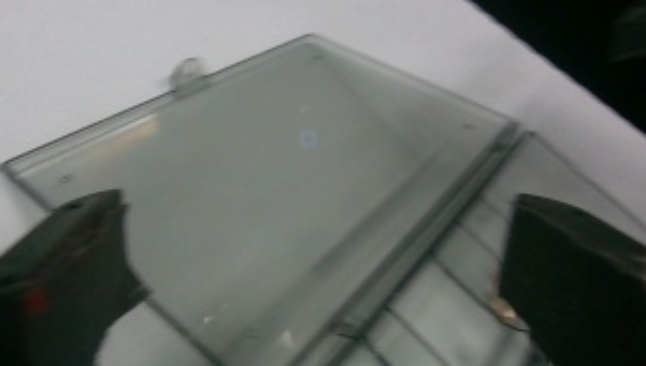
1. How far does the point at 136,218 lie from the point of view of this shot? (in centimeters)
It's 16.7 centimeters away.
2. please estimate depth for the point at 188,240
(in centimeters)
17.1 centimeters.
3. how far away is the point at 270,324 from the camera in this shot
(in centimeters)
Depth: 16.5 centimeters.
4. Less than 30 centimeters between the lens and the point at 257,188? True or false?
true
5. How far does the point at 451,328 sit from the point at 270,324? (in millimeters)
I get 77 millimeters.
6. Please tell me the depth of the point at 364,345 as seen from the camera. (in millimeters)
Close to 173 millimeters.
